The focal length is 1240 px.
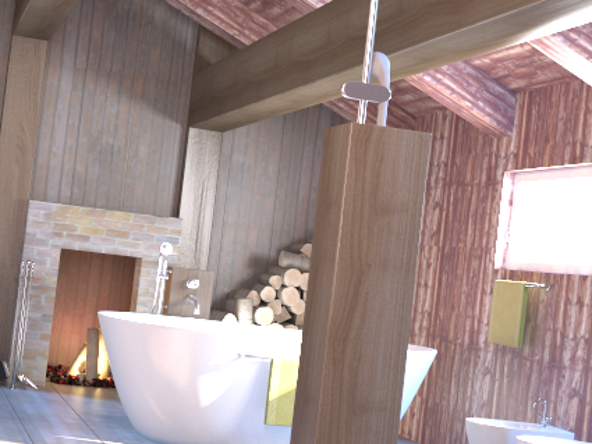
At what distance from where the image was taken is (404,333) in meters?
3.78

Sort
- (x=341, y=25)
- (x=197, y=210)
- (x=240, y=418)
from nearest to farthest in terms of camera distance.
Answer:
(x=341, y=25)
(x=240, y=418)
(x=197, y=210)

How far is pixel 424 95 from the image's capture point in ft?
27.5

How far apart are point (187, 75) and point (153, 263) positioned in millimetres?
1438

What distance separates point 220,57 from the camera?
914cm

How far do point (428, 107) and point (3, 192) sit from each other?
3.03 m

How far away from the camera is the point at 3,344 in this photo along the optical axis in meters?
8.65

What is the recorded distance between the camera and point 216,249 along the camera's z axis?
9.22 m

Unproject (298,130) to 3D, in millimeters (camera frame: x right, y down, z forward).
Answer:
(17, -699, 9427)

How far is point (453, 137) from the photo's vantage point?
27.1 ft

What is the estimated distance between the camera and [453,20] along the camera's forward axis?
4769mm

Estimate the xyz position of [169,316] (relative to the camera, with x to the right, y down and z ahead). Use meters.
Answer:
(-0.77, 0.58, 7.49)

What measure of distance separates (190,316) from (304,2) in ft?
6.71

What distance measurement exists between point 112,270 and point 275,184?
172 cm

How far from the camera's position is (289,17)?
8309 mm

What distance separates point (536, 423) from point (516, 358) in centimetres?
45

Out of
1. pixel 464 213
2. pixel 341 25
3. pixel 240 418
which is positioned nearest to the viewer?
pixel 341 25

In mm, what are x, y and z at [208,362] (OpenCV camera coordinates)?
(-459, 734, 6434)

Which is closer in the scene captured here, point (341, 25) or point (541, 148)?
point (341, 25)

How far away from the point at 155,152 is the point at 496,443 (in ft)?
12.6

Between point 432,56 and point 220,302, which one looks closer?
point 432,56

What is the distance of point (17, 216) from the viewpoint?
28.5ft

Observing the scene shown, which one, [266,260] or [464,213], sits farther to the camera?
[266,260]
